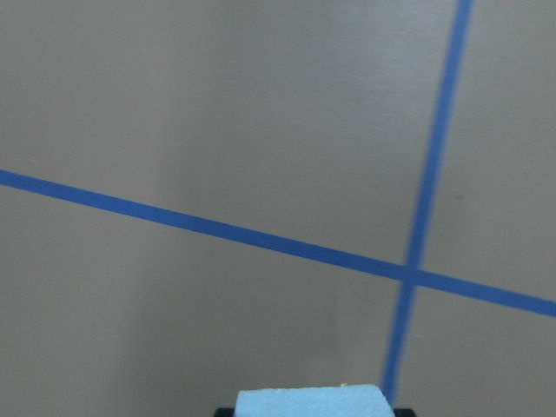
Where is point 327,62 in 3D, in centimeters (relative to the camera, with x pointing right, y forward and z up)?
(3.3, 26.4, 9.5)

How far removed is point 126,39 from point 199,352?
0.215 meters

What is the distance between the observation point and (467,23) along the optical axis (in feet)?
0.855

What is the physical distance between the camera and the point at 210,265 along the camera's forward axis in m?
0.263

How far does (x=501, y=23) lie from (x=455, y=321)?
7.66 inches

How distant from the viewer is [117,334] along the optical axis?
0.264m

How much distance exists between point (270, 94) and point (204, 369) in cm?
18.6

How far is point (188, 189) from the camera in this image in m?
0.266

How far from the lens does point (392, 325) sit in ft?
0.840

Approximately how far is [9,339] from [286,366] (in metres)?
0.186

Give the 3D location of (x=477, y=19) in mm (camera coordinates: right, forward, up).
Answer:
(130, 260, 122)

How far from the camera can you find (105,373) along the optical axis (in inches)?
10.38

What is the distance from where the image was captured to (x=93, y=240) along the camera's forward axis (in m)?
0.268

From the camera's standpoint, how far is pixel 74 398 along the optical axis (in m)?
0.264

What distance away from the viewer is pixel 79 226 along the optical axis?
0.269 metres

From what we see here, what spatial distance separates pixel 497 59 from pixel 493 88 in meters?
0.019

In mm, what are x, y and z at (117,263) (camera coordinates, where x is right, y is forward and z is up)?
(-107, 267, -38)

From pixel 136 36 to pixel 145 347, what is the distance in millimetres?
207
